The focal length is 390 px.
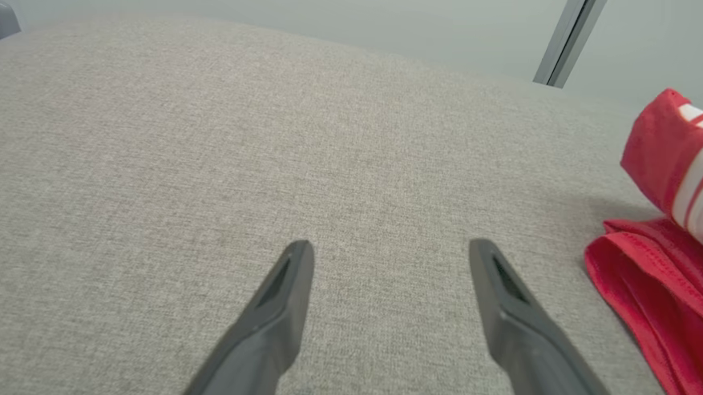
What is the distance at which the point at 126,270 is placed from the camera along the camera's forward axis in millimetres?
174

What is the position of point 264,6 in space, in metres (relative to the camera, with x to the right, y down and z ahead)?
(-0.146, -0.328, 0.713)

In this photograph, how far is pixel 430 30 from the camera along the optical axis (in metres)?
0.694

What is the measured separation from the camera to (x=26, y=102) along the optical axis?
26.9 centimetres

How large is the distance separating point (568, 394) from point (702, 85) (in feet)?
3.035

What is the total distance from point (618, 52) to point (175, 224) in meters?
0.799

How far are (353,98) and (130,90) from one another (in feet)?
0.504

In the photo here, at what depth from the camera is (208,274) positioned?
17.5 centimetres

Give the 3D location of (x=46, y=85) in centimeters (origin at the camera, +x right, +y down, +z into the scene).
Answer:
(-20.5, -7.6, 28.8)

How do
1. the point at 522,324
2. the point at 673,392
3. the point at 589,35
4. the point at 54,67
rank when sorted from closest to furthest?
the point at 522,324 → the point at 673,392 → the point at 54,67 → the point at 589,35

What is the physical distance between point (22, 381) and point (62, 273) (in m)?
0.044

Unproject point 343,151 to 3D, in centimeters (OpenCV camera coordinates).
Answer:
(-0.4, -2.9, 25.2)

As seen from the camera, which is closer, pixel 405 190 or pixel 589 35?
pixel 405 190

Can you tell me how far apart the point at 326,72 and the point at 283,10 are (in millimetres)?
431

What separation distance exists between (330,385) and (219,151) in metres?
0.151

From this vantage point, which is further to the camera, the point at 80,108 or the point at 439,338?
the point at 80,108

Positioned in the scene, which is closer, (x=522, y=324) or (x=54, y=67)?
(x=522, y=324)

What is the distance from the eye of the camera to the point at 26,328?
0.154 meters

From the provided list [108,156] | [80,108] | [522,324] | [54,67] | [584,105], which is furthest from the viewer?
[584,105]

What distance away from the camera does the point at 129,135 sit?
0.804 feet

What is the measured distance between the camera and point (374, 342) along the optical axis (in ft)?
0.518

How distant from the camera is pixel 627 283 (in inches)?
6.96

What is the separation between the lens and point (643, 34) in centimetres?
64.9
